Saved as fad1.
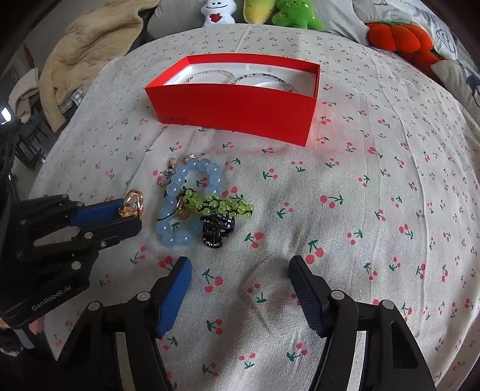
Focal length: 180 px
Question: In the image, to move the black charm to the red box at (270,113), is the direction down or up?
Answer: Up.

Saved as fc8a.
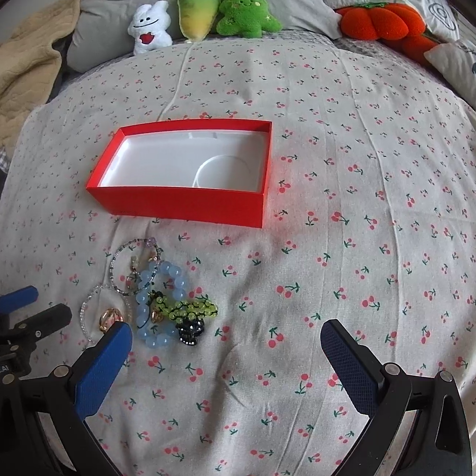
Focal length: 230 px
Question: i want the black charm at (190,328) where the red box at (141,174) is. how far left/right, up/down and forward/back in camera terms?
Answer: 5.8 centimetres left / 14.2 centimetres up / 3.4 centimetres forward.

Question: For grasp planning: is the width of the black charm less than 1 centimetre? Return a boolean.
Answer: False

